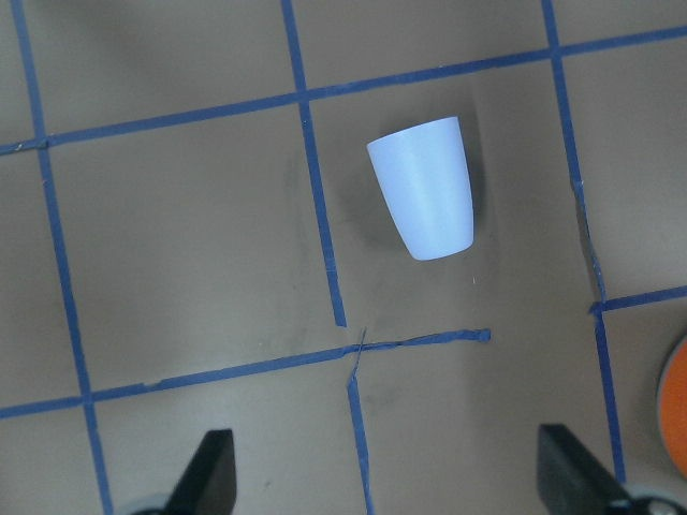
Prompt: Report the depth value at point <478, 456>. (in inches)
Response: 18.5 in

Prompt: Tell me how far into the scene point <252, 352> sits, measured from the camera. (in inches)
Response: 18.2 in

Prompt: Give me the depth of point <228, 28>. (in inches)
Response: 17.7 in

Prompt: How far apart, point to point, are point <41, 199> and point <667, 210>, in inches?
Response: 22.7 in

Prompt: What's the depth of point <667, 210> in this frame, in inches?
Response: 18.2 in

